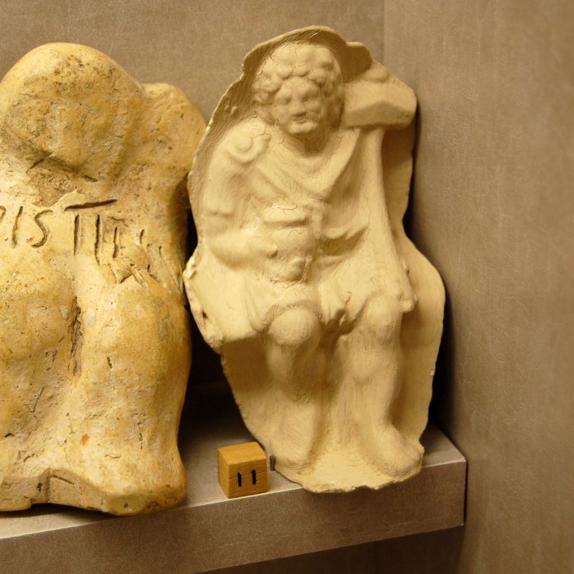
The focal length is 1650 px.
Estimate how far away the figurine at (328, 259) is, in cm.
63.7
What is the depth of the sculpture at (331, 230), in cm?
63.7
